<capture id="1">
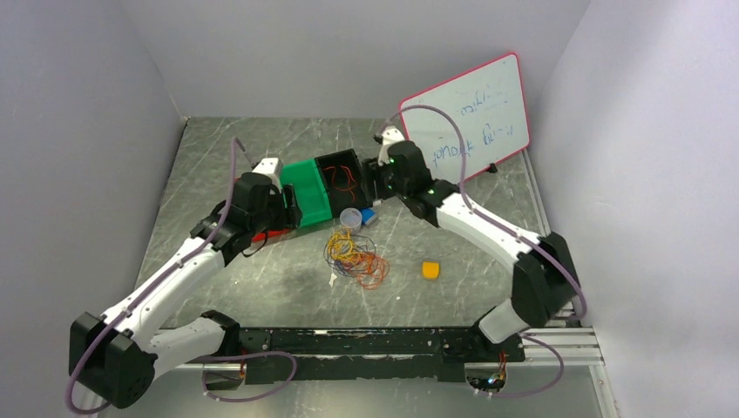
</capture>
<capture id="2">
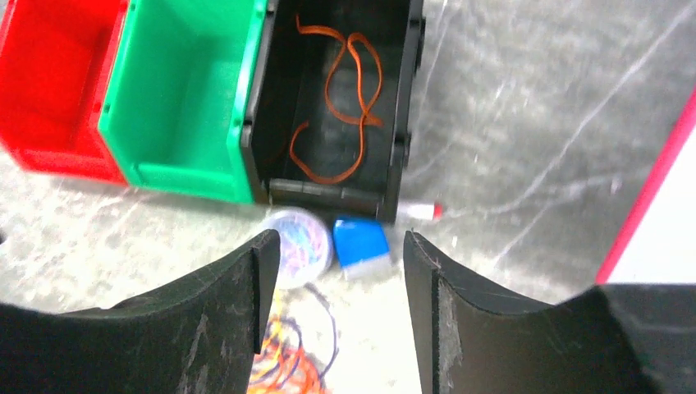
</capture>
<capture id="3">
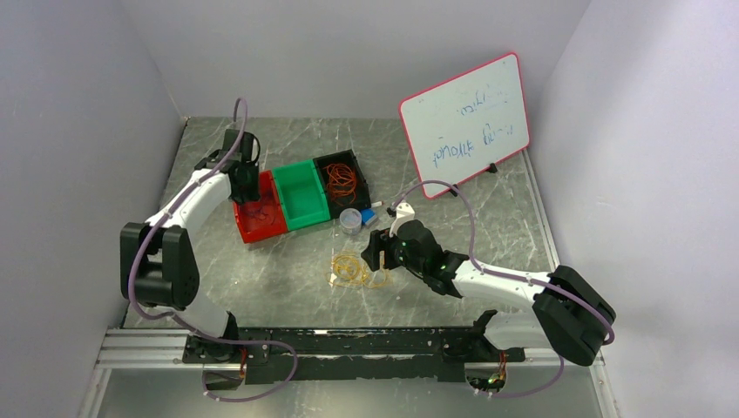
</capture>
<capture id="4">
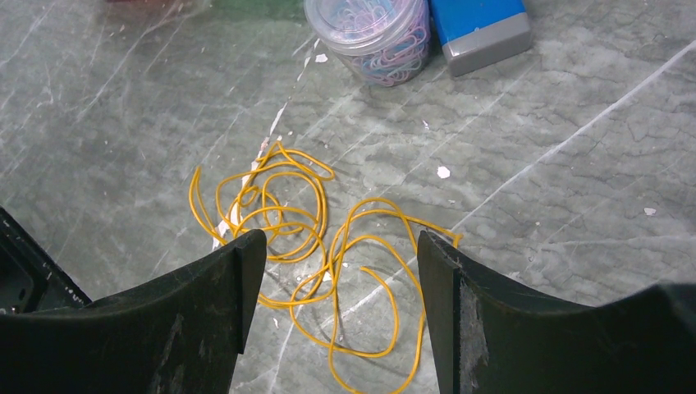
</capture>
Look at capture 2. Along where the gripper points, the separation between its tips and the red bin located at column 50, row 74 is 23.0 cm.
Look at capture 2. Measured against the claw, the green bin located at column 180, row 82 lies left.
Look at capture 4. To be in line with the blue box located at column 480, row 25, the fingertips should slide 7.0 cm right.
